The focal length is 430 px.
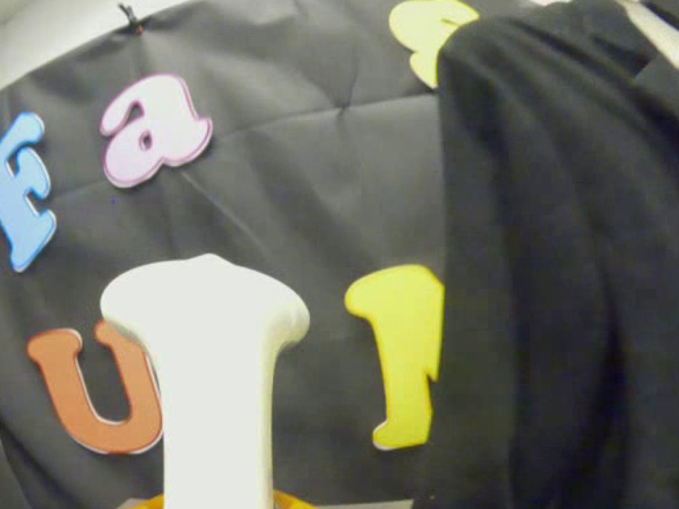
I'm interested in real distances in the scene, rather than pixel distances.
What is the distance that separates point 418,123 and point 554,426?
533mm

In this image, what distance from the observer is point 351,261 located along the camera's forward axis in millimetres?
617

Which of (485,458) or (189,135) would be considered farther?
(189,135)

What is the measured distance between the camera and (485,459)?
23.0 cm

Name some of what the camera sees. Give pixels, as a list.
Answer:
- black garment [596,334]
- white garment steamer [214,466]

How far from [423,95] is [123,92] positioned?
0.500 meters

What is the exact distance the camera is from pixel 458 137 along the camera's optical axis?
243 mm

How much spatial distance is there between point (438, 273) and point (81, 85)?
0.732 meters

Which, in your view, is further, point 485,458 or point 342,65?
point 342,65

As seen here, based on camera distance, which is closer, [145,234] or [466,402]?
[466,402]

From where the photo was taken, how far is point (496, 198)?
22.5 cm

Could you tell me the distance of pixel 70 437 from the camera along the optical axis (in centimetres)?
60.3

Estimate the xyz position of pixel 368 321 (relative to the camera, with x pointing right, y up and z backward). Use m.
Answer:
(0.043, -0.108, -0.609)

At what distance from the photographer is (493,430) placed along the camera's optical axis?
9.00 inches

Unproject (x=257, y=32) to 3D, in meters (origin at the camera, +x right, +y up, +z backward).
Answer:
(-0.107, 0.460, -0.647)

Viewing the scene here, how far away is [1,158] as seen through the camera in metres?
0.623

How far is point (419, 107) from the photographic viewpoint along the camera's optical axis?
24.06 inches

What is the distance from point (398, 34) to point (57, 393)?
3.073 ft
